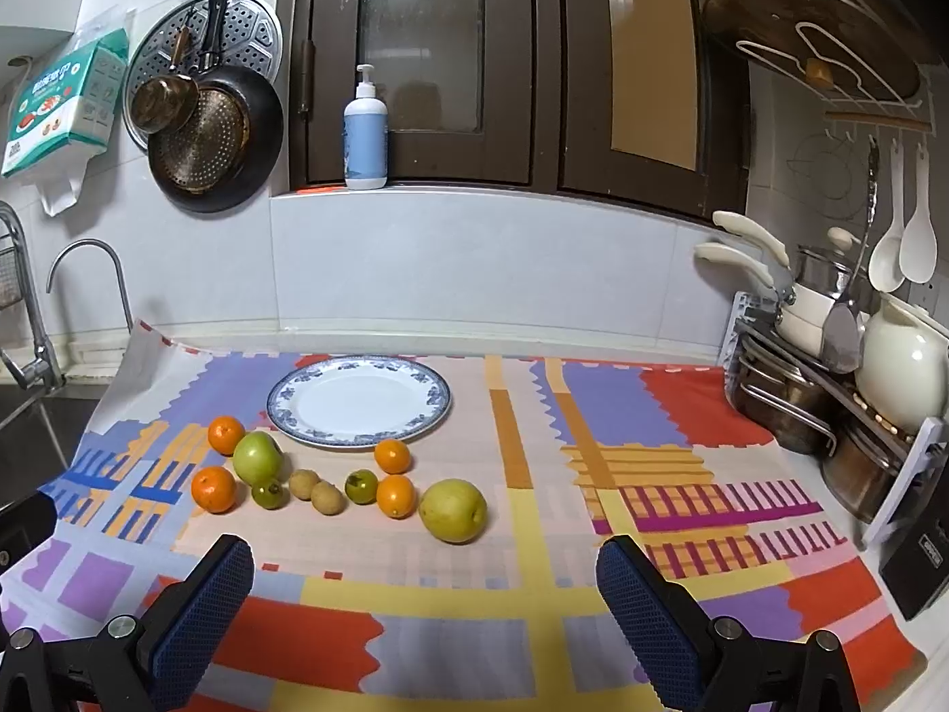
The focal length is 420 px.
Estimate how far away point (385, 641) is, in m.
0.234
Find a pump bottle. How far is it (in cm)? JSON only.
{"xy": [365, 136], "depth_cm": 45.3}
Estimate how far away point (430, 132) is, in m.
0.499
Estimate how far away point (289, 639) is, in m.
0.229
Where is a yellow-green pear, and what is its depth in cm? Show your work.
Position in the image: (454, 511)
Edges: (429, 486), (479, 536)
Span in the image = √((479 - 429)² + (536 - 486)²) = 71 px
Actual span ≈ 5.3 cm
Distance = focal length · actual span / span in the image = 420 · 5.3 / 71 = 31.4 cm
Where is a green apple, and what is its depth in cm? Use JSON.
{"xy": [258, 459], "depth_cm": 33.5}
